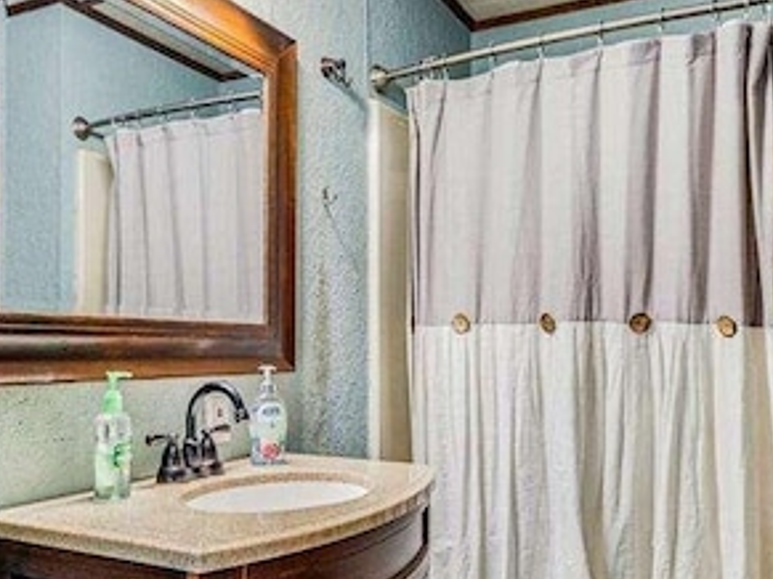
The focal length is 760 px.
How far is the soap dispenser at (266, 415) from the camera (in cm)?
167.5
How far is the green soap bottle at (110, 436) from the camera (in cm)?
128.3
